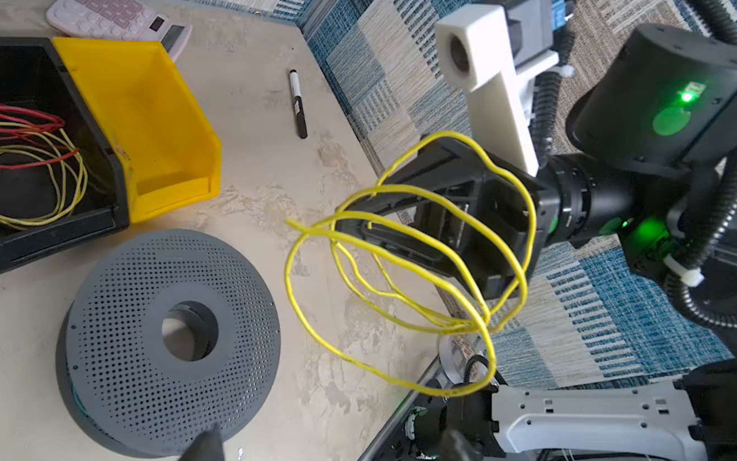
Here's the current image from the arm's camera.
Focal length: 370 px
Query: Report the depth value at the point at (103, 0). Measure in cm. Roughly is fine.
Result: Estimated at 47 centimetres.
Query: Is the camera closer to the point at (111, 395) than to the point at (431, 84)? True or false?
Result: true
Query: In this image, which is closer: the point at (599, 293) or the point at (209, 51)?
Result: Going with the point at (209, 51).
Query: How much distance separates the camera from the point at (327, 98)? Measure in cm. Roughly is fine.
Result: The depth is 80 centimetres.
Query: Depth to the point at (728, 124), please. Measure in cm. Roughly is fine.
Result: It's roughly 22 centimetres from the lens.
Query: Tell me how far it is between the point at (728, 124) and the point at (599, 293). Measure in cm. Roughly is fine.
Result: Roughly 55 centimetres in a straight line.
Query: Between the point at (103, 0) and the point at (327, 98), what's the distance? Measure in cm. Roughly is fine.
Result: About 42 centimetres apart.
